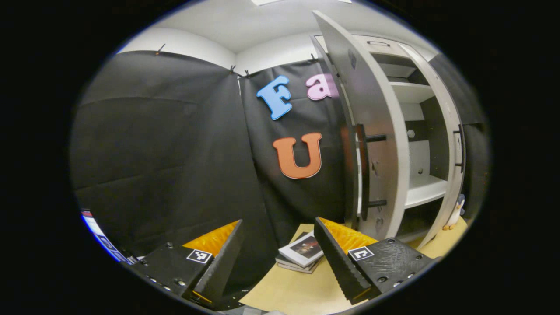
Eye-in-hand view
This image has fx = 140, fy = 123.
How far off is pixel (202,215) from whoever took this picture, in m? 0.586 m
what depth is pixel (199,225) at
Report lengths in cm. 55.6 cm
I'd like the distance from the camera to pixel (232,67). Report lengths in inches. 31.4 in
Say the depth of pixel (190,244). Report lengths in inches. 3.1 in
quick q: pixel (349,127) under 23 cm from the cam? No
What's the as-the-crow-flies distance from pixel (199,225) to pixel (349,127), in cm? 79.3 cm
